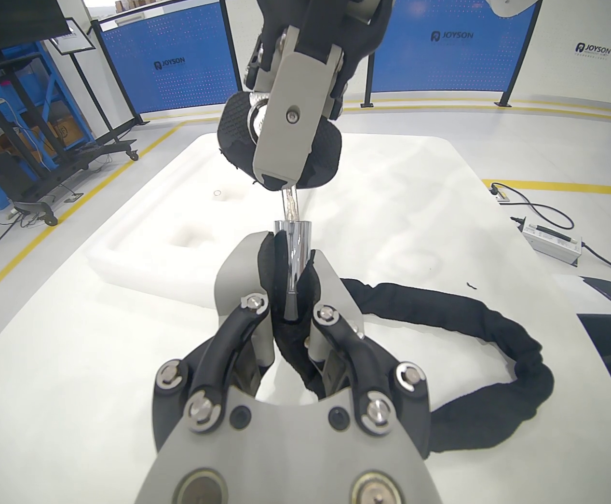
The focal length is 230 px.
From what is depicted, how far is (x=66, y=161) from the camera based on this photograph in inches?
69.43

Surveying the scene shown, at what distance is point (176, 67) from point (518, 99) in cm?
387.0

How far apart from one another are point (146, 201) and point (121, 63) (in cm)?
360.0

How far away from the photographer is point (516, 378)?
17.7cm

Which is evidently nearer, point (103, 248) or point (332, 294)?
point (332, 294)

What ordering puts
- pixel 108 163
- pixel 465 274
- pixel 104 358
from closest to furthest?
pixel 104 358 < pixel 465 274 < pixel 108 163

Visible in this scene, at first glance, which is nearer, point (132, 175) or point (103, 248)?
point (103, 248)

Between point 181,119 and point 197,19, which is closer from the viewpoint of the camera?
point 197,19

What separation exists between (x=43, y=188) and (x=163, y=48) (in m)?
1.99

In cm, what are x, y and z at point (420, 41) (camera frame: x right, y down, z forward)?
(111.0, -202.3, 215.9)

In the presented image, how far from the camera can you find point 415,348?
0.655 feet

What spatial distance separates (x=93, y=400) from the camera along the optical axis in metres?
0.17

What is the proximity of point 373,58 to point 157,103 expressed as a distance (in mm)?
2616

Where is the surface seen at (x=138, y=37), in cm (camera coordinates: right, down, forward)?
(-180.4, -234.4, 222.4)

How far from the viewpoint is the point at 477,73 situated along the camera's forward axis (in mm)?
2302

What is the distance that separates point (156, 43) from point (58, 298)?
11.041ft

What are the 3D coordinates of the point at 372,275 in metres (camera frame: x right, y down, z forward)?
(0.074, 0.026, 0.261)

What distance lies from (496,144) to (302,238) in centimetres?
244.2

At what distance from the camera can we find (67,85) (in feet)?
6.43

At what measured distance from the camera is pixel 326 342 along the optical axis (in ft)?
0.27

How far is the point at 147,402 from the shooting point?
0.17 metres

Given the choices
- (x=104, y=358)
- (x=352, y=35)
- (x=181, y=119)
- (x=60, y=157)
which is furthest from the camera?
(x=181, y=119)

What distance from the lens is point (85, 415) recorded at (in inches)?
6.15
